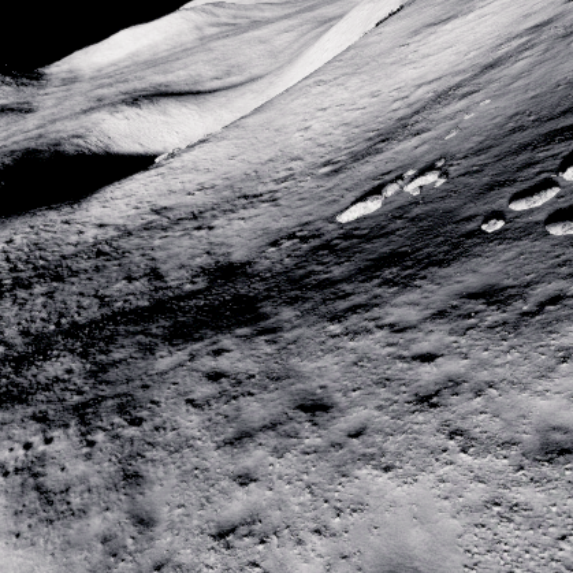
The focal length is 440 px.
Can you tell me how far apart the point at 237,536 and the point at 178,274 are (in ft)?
58.5

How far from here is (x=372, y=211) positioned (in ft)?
57.8

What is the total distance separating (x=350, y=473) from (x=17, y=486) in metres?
10.4

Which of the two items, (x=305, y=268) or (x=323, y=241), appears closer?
(x=305, y=268)

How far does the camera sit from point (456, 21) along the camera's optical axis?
38.3 meters

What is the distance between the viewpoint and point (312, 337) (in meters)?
11.2

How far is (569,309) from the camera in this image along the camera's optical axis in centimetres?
742

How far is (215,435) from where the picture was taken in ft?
31.9

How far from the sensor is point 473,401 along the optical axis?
6.89m

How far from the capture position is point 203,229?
30122 millimetres

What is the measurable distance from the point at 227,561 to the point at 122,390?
28.5 ft

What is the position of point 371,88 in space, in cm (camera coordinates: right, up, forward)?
(711, 1652, 3771)

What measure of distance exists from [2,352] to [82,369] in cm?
882

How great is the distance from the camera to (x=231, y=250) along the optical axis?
76.4 feet

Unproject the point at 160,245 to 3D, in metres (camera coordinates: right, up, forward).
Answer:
(-8.74, 2.78, 30.65)

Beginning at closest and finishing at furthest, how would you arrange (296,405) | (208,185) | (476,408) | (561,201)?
(476,408), (296,405), (561,201), (208,185)

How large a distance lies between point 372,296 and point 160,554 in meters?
7.45

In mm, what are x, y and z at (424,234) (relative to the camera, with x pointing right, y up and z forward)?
(4091, 1512, 13055)

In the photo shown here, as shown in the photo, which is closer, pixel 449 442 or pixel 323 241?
pixel 449 442

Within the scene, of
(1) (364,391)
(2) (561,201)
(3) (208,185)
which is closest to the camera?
(1) (364,391)

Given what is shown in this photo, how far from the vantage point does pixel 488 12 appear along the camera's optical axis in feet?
116

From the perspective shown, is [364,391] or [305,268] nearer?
[364,391]

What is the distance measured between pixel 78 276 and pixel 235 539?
27302 mm
